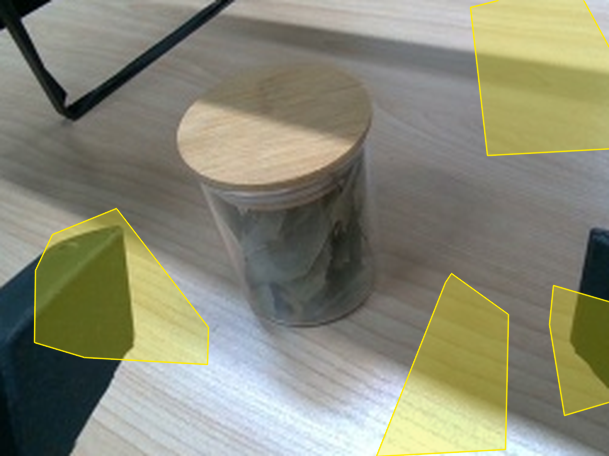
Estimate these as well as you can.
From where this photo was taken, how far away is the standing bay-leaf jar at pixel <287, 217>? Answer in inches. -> 7
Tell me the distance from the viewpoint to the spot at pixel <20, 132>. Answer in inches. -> 14
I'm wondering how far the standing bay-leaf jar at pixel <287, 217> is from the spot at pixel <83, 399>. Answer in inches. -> 4
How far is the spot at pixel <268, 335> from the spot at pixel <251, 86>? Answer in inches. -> 4
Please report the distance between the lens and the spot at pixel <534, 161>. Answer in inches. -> 10
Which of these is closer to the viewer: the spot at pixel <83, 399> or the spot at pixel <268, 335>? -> spot at pixel <83, 399>
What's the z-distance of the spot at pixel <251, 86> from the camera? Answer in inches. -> 8
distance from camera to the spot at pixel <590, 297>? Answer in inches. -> 4
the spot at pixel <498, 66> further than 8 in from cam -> Yes.
